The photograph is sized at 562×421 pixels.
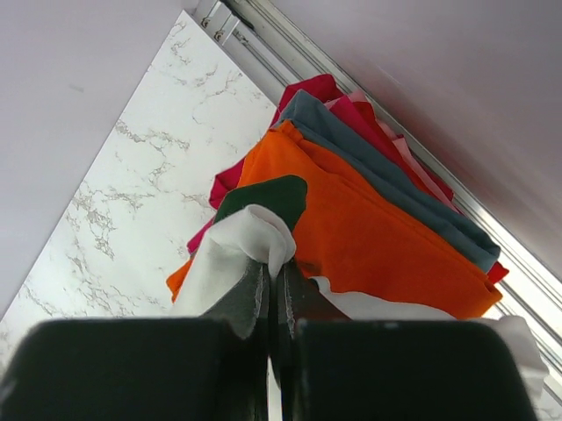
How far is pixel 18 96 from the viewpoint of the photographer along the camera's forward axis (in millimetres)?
398

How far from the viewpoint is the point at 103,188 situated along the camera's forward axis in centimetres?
55.6

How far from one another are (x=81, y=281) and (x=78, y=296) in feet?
0.102

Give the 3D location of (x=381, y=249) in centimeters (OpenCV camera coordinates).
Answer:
(7.4, 2.8, 24.9)

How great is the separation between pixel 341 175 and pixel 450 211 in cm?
8.8

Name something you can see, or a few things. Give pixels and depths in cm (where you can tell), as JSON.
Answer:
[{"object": "red t-shirt", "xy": [310, 90]}, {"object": "orange t-shirt", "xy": [369, 228], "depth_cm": 25.0}, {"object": "grey-blue t-shirt", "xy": [386, 171], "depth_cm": 28.1}]

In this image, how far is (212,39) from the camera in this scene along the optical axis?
43.8 centimetres

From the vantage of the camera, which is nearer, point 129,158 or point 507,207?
point 507,207

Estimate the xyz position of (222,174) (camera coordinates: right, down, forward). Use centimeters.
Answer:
(-7.2, -4.8, 44.0)

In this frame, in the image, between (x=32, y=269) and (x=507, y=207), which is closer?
(x=507, y=207)

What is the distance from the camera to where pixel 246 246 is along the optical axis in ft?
0.439

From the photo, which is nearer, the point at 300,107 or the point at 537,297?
the point at 300,107

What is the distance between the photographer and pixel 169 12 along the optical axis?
0.443 meters

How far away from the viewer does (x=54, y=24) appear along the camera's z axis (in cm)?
36.3

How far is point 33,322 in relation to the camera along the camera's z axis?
68.7cm

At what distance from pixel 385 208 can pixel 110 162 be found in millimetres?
460

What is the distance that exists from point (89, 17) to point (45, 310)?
558 millimetres

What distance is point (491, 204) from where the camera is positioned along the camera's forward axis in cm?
33.7
